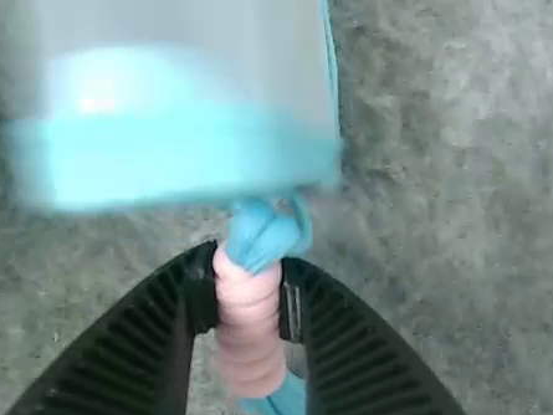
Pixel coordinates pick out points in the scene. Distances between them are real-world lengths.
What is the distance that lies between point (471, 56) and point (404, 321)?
88mm

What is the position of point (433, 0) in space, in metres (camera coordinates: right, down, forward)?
(0.051, -0.068, 0.179)

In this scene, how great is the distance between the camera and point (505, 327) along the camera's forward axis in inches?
7.09

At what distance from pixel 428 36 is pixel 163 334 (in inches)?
5.15

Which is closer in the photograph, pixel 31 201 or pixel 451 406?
pixel 451 406

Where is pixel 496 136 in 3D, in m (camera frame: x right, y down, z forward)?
(0.072, -0.023, 0.182)

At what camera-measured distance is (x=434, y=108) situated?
0.179 m

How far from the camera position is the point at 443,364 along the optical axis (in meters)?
0.177

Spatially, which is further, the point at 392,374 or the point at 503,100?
the point at 503,100

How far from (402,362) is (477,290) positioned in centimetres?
9.7

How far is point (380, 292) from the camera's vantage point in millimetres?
175

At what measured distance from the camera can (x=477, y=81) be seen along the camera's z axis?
18.1 cm

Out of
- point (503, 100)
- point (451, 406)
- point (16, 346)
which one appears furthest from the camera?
point (503, 100)

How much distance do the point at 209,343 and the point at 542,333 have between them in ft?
0.348

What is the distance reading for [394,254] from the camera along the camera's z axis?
17.6 centimetres

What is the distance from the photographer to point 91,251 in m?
0.164

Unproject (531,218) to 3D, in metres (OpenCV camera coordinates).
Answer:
(0.083, 0.003, 0.182)

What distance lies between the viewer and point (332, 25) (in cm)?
17.5

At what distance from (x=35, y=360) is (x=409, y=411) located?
11.8cm

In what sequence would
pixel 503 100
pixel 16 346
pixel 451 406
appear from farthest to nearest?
pixel 503 100
pixel 16 346
pixel 451 406

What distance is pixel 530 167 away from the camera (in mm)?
183

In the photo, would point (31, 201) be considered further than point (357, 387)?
Yes
